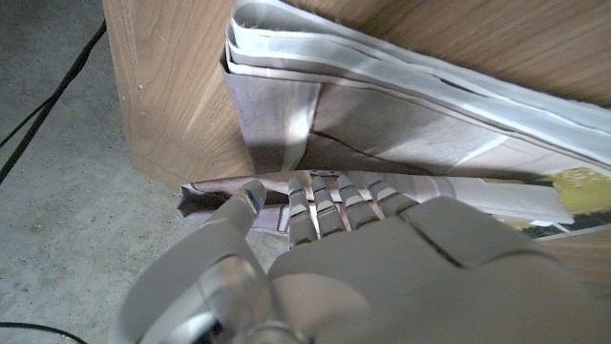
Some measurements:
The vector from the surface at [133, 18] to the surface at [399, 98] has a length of 269 mm.
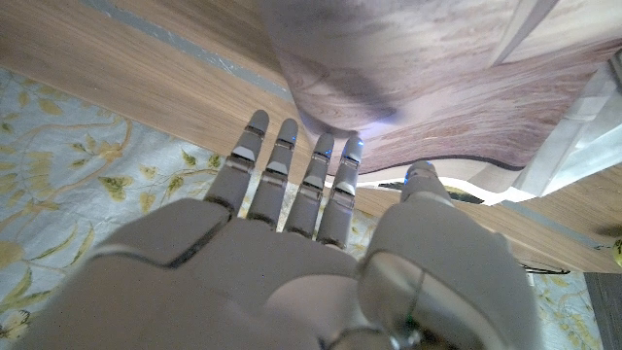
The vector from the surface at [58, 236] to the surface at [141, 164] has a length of 162 mm.
